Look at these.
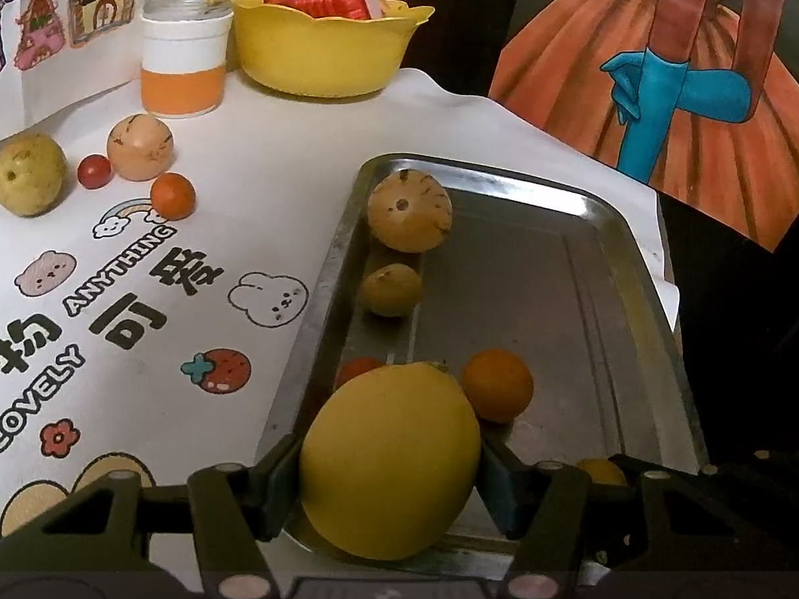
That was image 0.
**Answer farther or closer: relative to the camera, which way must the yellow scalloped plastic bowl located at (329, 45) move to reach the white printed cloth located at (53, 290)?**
Closer

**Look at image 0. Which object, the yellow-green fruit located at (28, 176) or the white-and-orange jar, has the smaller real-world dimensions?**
The yellow-green fruit

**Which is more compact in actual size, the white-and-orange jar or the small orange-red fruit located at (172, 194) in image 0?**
The small orange-red fruit

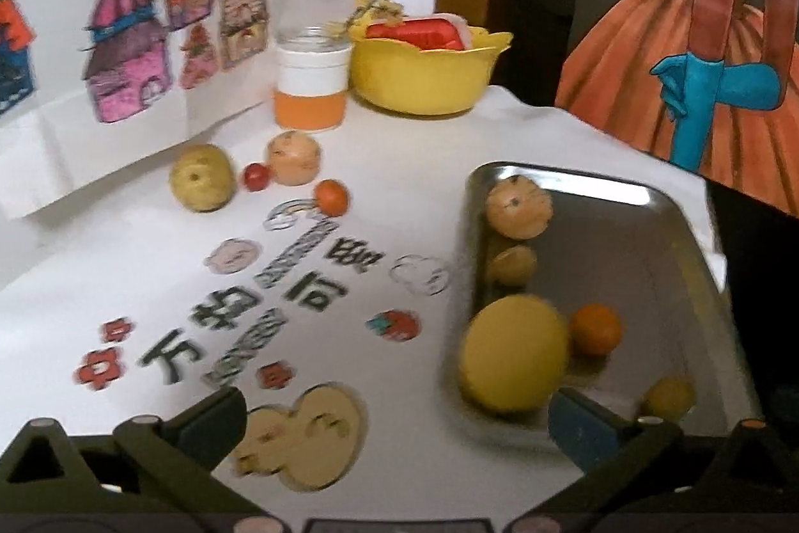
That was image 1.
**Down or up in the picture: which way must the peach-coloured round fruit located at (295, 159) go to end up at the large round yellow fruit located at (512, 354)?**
Down

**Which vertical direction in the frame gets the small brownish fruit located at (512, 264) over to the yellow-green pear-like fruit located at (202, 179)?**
Up

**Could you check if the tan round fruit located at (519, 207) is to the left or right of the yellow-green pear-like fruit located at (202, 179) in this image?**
Right

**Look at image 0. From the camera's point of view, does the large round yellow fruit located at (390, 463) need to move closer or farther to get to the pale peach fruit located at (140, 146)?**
Farther

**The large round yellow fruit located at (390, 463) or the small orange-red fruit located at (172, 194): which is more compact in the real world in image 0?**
The small orange-red fruit

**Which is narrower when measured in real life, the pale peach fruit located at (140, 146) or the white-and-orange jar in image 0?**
The pale peach fruit

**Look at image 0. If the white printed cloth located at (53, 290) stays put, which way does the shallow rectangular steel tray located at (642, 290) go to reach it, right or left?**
Left

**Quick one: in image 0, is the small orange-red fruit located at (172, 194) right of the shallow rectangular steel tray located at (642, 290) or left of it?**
Left

